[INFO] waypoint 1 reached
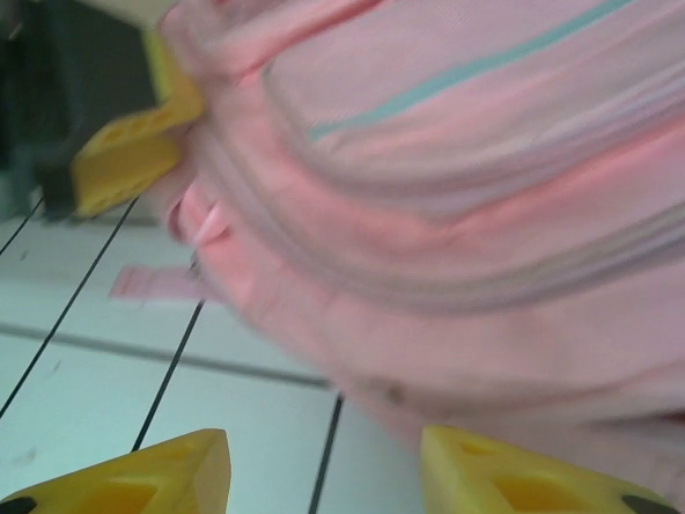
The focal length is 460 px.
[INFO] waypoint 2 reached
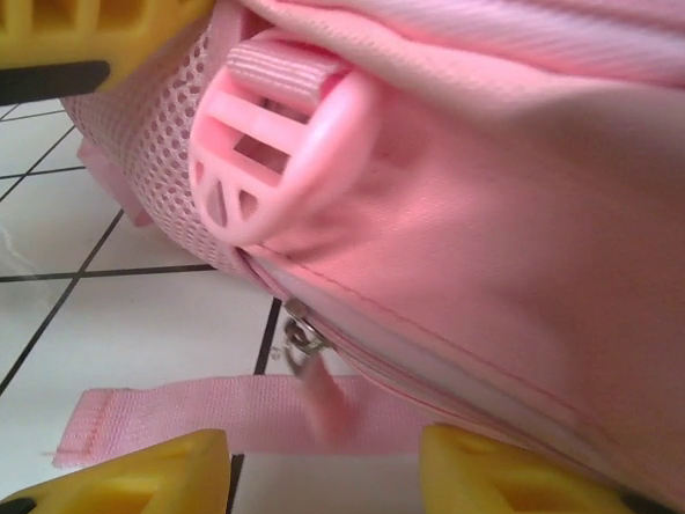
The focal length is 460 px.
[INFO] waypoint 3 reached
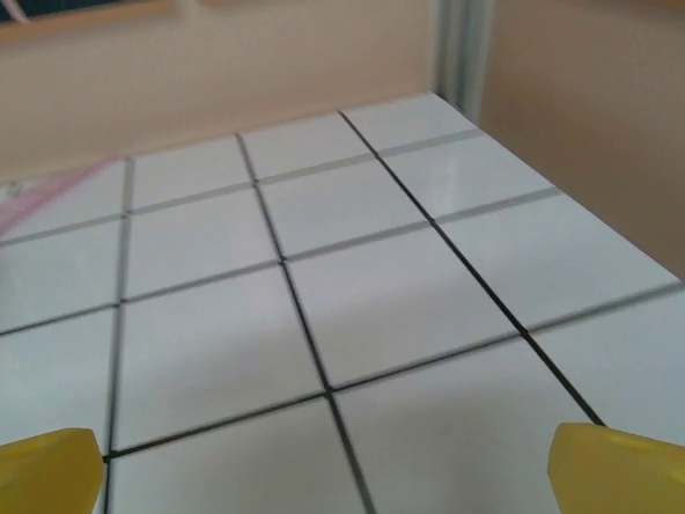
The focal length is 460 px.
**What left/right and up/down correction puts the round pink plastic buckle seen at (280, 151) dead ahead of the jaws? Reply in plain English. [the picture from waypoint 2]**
Shift 0.3 in left and 2.3 in up.

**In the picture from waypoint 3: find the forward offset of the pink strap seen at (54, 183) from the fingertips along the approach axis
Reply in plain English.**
12.5 in from the fingertips.

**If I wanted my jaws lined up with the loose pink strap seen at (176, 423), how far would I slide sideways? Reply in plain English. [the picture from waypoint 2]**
1.8 in left.

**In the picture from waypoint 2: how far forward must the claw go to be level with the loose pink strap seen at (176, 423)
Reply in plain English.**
That'd be 1.5 in.

